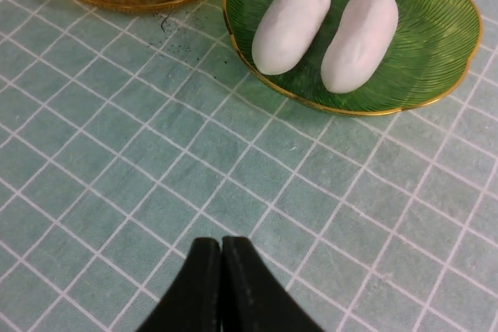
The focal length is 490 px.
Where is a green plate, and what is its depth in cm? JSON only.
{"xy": [423, 67], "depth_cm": 51.2}
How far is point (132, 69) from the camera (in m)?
0.53
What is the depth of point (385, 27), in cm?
47.8
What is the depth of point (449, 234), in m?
0.43
